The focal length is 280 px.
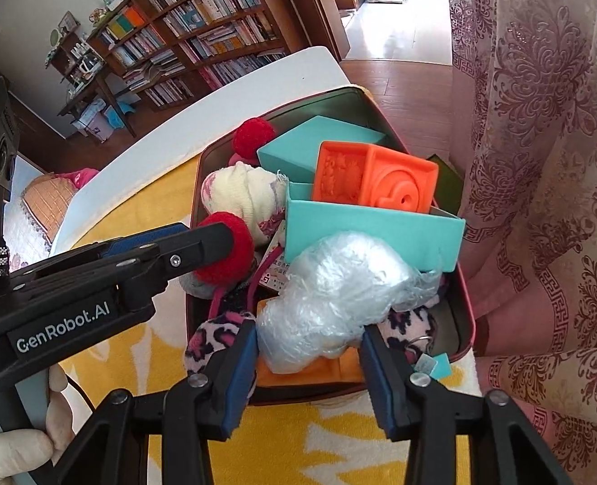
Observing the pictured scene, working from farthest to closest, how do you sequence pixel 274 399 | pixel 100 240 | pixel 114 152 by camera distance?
pixel 114 152
pixel 100 240
pixel 274 399

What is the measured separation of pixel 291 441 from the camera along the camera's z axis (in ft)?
0.552

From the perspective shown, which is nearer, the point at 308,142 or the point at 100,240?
the point at 308,142

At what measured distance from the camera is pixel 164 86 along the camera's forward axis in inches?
72.69

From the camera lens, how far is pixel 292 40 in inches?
49.15

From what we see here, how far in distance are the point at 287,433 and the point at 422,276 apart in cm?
15.4

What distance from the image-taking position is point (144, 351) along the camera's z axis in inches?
10.19

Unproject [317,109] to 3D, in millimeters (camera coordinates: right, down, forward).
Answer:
(19, -134, 255)

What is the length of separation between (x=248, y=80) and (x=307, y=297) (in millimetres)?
478

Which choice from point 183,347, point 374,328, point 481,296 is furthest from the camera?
point 481,296

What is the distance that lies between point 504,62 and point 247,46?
5.478 ft

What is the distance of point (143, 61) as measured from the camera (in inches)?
61.69

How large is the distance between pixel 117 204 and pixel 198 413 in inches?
18.70

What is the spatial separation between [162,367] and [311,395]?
0.617ft

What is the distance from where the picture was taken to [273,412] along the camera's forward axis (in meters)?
0.183

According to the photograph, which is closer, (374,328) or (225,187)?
(374,328)

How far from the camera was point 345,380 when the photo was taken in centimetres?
12.6

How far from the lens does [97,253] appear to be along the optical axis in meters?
0.131

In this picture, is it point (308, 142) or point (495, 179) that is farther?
point (495, 179)

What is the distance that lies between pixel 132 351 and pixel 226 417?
0.920 ft

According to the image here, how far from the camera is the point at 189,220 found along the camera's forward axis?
31.6 cm

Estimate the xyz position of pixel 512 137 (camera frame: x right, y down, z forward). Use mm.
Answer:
(199, -103, 189)

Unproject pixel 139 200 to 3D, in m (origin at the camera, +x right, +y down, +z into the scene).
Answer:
(-0.252, -0.068, 0.388)
